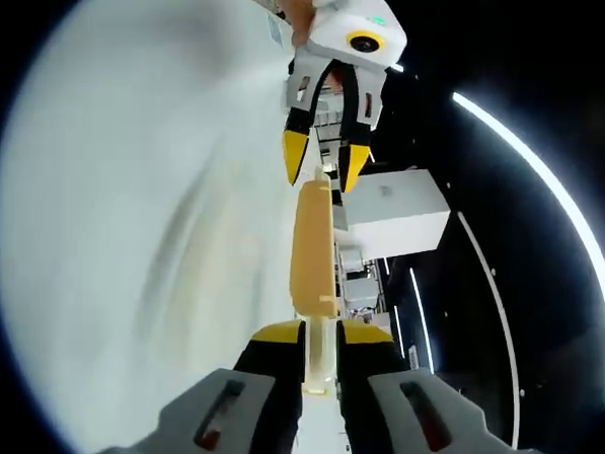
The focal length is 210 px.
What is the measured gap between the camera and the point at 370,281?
246.1 cm

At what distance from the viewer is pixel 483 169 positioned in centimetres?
196.0

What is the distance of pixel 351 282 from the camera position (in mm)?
2528

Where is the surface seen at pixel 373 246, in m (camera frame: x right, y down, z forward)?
(1.134, 0.318, 3.275)

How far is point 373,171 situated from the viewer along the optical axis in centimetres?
350.1

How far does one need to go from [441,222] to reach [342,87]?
342.3cm

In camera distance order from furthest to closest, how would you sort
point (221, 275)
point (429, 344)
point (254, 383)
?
point (429, 344) → point (221, 275) → point (254, 383)

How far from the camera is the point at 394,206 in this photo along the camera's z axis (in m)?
2.908

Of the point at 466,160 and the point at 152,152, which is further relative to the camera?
the point at 466,160

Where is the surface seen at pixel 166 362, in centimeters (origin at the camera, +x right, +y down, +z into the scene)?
(-9.1, 8.6, 9.7)

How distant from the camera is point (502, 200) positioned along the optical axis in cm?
170.9

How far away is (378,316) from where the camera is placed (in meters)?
7.102

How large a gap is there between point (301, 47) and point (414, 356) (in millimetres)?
7062

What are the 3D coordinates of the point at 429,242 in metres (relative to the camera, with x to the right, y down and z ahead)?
(2.210, 0.274, 3.258)

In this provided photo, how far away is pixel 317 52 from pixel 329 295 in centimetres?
19.5

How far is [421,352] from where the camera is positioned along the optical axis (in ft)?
14.650

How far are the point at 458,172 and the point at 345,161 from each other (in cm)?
337.8

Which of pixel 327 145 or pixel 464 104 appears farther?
pixel 327 145

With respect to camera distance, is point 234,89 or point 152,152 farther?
point 234,89

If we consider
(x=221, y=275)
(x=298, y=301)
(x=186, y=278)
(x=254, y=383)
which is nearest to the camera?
(x=254, y=383)

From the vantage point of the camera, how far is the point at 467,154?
7.287ft

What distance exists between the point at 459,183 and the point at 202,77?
3485mm

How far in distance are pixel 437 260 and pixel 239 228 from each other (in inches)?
173.19
